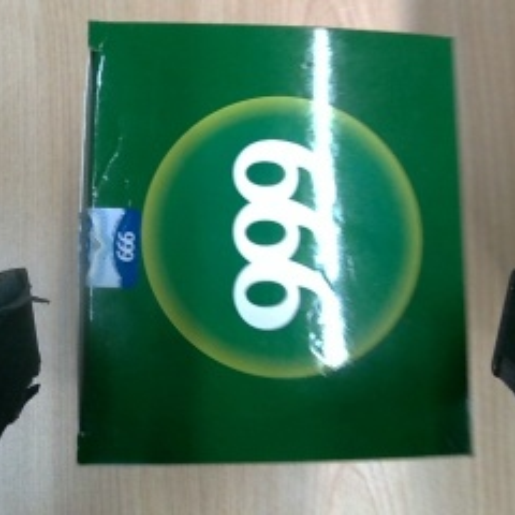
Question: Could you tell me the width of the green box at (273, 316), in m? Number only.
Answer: 0.073

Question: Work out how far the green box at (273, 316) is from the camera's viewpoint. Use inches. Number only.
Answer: 3.4

